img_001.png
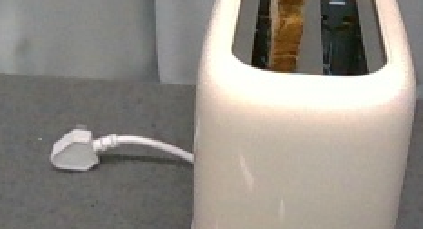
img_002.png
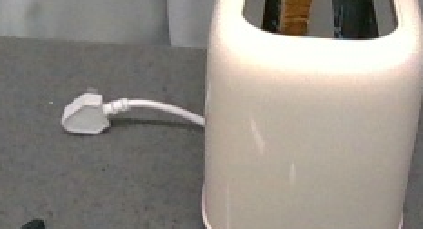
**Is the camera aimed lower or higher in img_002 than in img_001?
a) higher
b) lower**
b

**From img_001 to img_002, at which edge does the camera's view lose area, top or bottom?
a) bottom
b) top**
b

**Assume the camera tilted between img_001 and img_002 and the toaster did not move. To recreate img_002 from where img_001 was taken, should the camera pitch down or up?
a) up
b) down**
b

